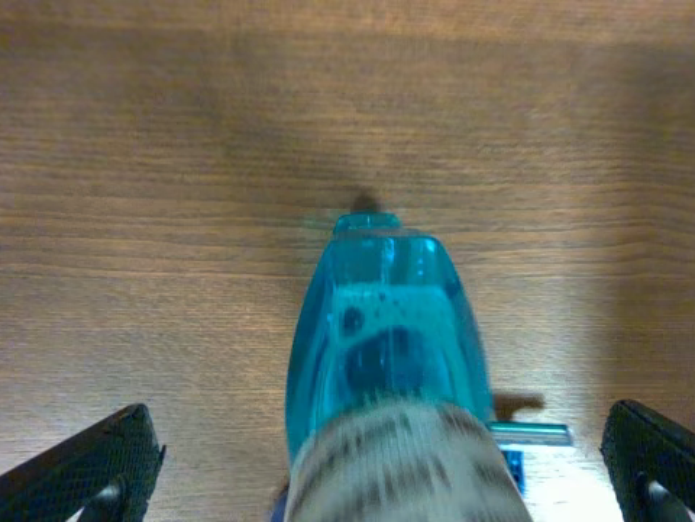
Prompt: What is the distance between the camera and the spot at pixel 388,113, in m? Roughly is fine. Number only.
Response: 0.20

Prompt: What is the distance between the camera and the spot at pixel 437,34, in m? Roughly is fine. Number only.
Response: 0.20

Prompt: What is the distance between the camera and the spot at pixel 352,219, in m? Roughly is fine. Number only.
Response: 0.20

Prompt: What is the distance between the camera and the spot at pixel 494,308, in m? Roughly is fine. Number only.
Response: 0.21

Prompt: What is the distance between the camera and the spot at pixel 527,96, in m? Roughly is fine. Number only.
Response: 0.20

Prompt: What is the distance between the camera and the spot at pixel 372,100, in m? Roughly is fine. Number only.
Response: 0.20

